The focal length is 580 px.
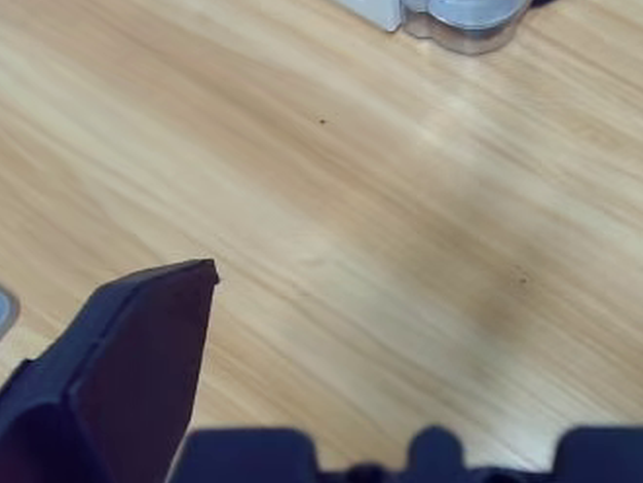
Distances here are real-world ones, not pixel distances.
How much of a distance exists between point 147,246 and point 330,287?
0.115 m

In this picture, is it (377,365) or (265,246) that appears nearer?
(377,365)

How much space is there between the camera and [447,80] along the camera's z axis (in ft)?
1.215

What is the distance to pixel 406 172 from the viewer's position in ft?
1.172

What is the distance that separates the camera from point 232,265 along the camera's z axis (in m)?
0.362

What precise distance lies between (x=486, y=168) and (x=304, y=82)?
130mm

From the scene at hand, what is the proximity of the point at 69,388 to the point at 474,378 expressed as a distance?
0.874 feet

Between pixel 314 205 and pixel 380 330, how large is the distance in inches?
3.45

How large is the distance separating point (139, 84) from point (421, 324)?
0.794 ft

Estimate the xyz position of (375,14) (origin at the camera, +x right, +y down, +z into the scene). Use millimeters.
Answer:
(35, -143, 379)

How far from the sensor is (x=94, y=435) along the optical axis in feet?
0.263

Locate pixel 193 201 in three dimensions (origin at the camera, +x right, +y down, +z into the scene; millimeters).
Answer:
(-76, -24, 380)

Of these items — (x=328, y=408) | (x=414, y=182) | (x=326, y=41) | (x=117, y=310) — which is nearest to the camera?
(x=117, y=310)

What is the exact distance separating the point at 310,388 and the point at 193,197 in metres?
0.140

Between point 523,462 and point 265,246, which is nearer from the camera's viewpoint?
point 523,462

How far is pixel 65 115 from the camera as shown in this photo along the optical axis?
41.7 cm

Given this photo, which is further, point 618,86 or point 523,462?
point 618,86

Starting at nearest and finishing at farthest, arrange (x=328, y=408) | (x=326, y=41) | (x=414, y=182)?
(x=328, y=408) < (x=414, y=182) < (x=326, y=41)

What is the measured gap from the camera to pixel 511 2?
1.100ft

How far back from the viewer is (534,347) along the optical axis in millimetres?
308

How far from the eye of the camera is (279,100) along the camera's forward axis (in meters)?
0.390

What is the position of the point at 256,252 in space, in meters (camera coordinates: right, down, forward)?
(-0.038, 0.007, 0.361)

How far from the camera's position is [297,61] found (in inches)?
15.58
